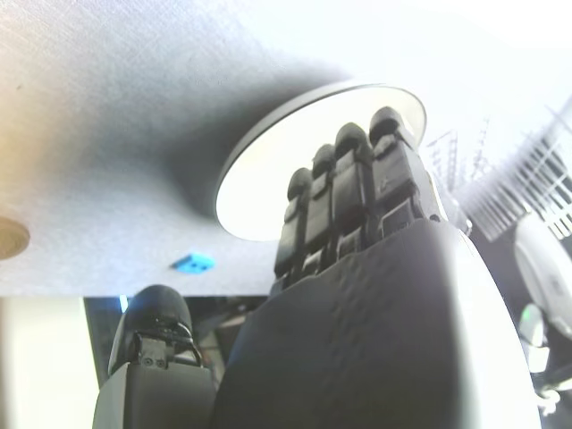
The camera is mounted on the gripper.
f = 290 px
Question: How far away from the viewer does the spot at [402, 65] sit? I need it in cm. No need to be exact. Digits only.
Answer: 22

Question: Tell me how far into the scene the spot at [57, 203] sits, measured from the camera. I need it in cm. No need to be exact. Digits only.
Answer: 18

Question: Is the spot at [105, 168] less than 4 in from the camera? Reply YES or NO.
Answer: NO

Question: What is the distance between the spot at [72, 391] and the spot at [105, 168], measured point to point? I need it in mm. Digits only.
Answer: 448

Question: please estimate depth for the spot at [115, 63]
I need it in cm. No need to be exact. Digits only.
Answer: 13

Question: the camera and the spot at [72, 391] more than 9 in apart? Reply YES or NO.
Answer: YES

